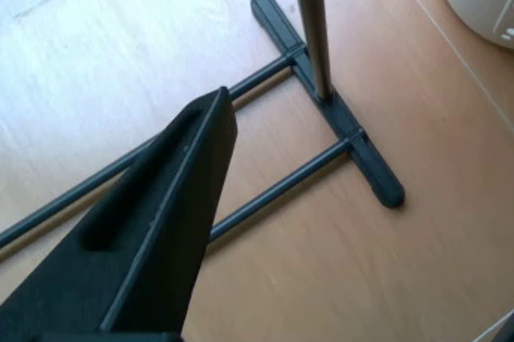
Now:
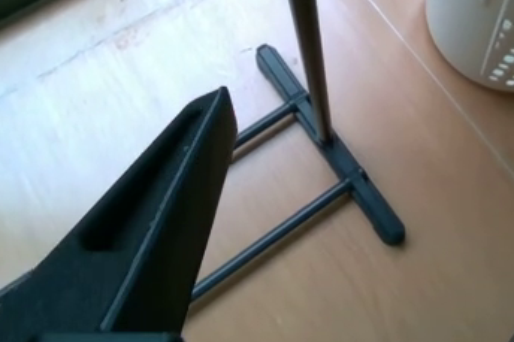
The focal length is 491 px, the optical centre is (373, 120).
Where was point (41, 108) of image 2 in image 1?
[18, 52]
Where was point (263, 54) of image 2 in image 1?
[258, 1]
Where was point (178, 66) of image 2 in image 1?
[166, 10]
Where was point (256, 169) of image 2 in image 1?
[250, 125]
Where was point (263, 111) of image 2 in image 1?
[259, 62]
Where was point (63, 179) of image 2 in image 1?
[45, 129]
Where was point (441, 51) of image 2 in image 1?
[450, 3]
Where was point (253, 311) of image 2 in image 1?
[246, 270]
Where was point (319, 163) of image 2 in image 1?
[316, 121]
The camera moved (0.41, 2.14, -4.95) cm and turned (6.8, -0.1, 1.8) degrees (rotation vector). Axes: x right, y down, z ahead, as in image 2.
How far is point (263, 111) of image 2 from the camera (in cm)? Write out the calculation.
Same point in image 1: (259, 62)
Lens distortion: small
With the camera's turn undone = (259, 62) rotated by (-6.8, 0.1, -1.8) degrees = (260, 124)
Shift in y = 124 − 111 = 13 px
Pixels from centre = 124 − 120 = 4 px
Depth = (focal length × move down − pixels from centre × move ahead) ÷ shift = (491 × 2.14 − 4 × (-4.95)) ÷ 13 = (1050.74 − (-19.8)) ÷ 13 = 1070.54 ÷ 13 = 82.3 cm
